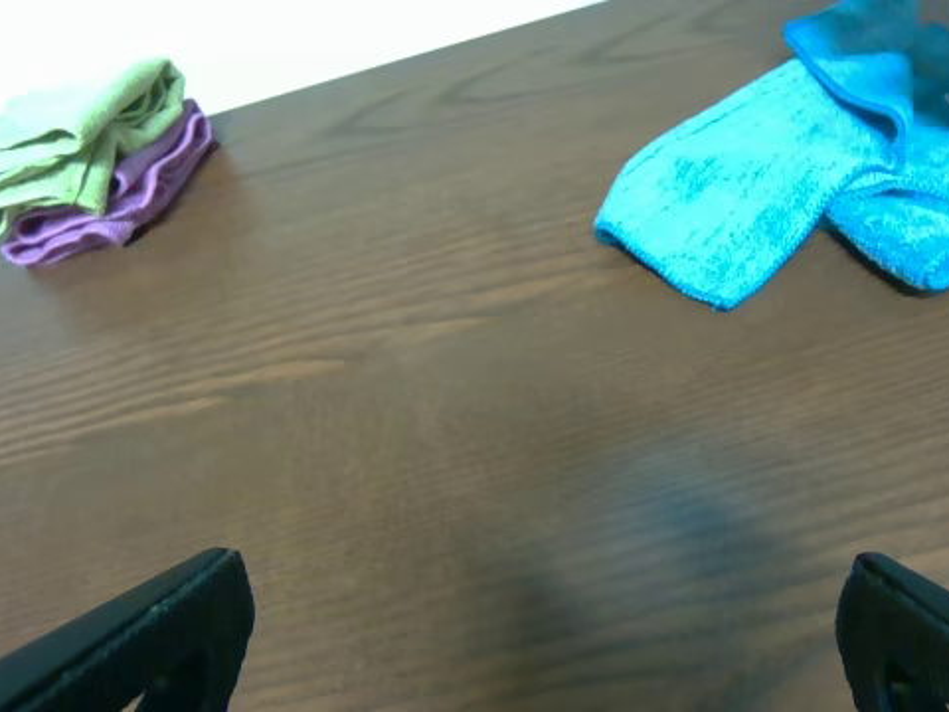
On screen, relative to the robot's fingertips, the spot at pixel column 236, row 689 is lower.
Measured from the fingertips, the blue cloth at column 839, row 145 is 12.2 in away.
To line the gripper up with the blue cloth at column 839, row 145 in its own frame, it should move 6.0 in right and 1.0 in up.
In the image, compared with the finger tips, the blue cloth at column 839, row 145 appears higher.
